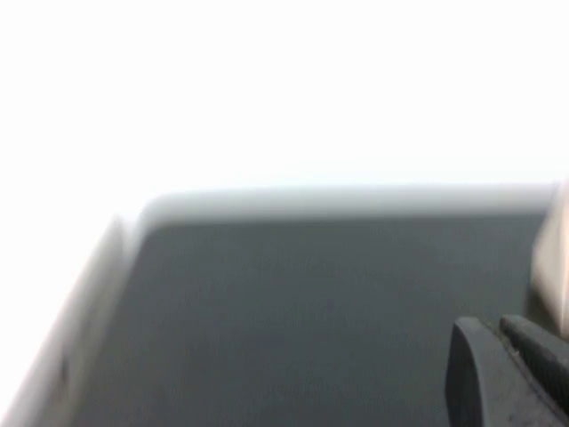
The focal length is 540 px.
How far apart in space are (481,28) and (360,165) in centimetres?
18.9

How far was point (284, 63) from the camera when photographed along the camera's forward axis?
0.570 metres

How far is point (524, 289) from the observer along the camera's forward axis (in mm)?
466

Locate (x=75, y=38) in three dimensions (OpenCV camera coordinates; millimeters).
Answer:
(-213, -189, 561)

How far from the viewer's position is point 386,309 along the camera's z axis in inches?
17.78

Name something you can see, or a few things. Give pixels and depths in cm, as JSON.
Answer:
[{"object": "case", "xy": [556, 258], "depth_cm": 44.4}]

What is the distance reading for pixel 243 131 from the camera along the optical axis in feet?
1.990

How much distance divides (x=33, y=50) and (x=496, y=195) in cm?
53.2

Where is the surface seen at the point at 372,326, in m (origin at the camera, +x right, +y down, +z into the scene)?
(0.073, 0.086, 0.432)

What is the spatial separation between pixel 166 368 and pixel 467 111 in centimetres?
42.0

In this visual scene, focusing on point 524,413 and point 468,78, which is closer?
point 524,413

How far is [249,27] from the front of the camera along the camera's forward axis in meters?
0.551

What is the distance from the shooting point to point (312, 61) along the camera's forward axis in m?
0.569

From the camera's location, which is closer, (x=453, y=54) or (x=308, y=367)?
(x=308, y=367)

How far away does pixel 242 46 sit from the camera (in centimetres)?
56.2

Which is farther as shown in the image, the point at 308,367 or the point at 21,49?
the point at 21,49

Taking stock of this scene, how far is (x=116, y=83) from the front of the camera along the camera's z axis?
22.94 inches

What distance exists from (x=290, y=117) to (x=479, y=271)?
25.8 cm
